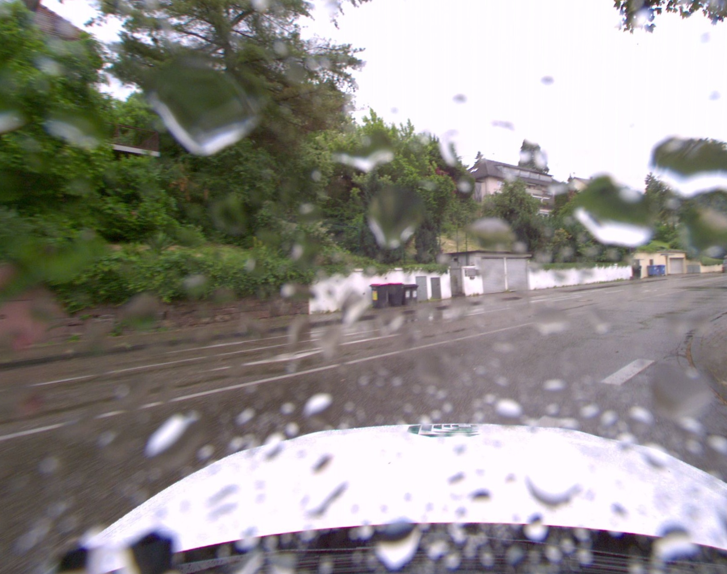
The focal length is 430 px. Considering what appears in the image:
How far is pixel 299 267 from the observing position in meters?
16.5

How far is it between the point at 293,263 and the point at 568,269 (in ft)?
75.3

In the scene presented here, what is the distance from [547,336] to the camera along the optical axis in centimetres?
829

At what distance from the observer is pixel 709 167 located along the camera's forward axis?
61562 millimetres

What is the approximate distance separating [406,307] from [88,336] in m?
10.1

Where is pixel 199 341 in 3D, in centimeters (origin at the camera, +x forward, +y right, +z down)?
(1245, -417, 139)

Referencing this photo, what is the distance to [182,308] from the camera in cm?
1430

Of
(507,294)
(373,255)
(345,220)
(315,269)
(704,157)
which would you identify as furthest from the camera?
(704,157)

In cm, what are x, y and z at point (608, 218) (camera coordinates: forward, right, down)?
(3991, 2497, -684)

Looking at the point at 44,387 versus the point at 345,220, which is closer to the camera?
the point at 44,387

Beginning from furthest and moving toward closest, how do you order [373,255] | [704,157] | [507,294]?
1. [704,157]
2. [507,294]
3. [373,255]

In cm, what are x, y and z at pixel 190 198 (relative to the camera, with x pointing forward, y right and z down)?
(1886, -682, -361)

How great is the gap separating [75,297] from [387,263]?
11.4 metres

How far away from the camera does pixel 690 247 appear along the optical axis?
5255cm

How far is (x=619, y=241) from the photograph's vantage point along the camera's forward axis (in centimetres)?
3607

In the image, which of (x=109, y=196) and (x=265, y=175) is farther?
(x=265, y=175)

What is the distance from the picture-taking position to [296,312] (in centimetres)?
1675

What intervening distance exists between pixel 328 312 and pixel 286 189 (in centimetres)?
1266

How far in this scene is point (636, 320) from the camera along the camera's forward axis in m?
9.66

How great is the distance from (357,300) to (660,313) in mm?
11426

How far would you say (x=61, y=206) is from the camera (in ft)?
50.6

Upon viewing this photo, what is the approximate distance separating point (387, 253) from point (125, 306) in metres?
10.4

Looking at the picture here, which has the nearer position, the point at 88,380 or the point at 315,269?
the point at 88,380
